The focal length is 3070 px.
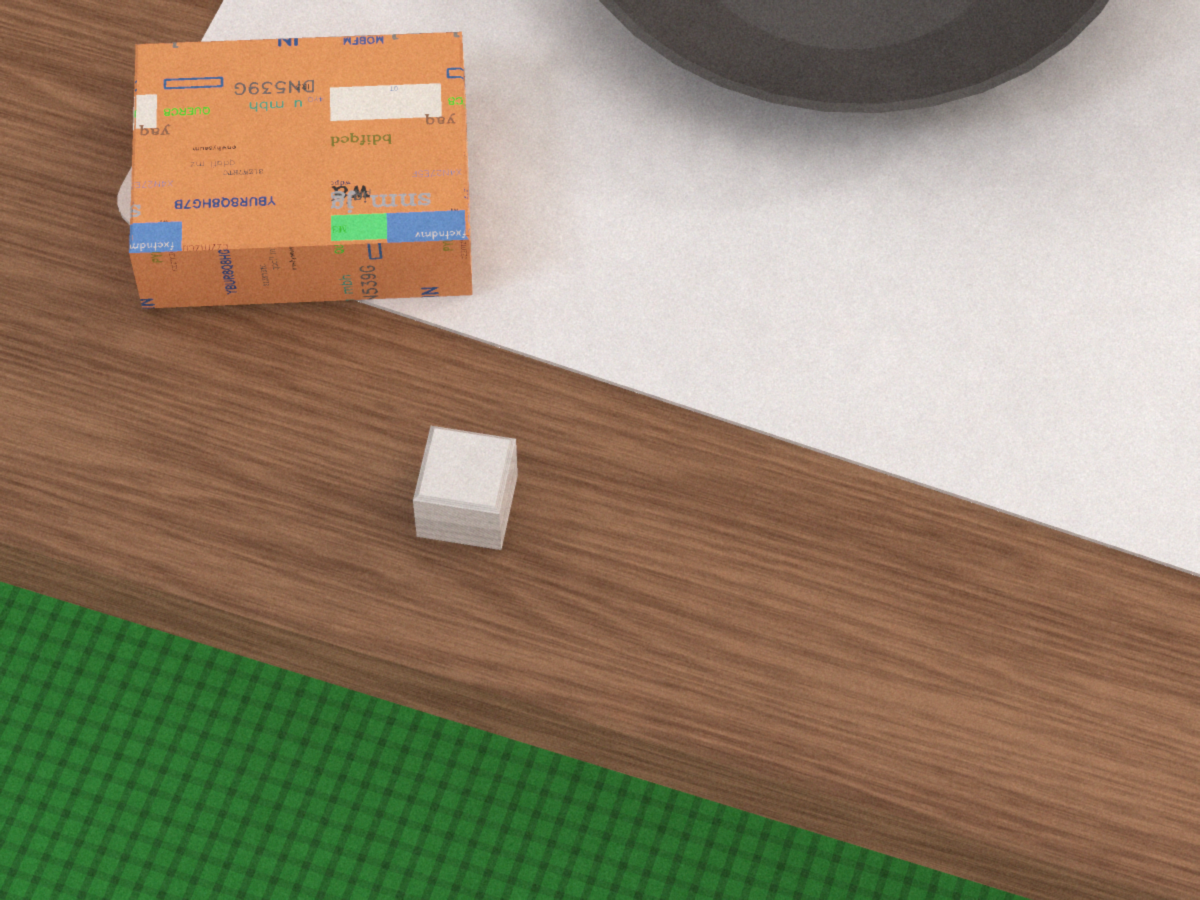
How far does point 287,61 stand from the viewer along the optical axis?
80.2 centimetres

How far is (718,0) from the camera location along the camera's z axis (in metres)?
0.842

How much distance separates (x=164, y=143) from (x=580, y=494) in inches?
5.55

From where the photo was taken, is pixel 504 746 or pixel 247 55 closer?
pixel 247 55

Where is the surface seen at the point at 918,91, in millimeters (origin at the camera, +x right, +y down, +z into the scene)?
(84, -94, 807)

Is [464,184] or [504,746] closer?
[464,184]

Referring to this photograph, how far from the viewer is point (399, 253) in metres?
0.780

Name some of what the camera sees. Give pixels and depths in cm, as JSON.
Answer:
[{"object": "box", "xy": [300, 170], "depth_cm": 78.5}]

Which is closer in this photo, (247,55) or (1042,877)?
(1042,877)

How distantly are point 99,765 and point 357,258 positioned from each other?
2.957 ft

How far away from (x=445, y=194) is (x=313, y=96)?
0.047 m

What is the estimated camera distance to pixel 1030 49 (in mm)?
812

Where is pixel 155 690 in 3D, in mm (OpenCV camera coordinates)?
(-240, 130, 1653)

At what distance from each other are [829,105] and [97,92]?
0.199 meters

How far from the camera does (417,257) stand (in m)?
0.782

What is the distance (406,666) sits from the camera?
0.751m

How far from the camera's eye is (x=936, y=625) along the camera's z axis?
75.4cm

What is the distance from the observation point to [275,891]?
5.238 feet
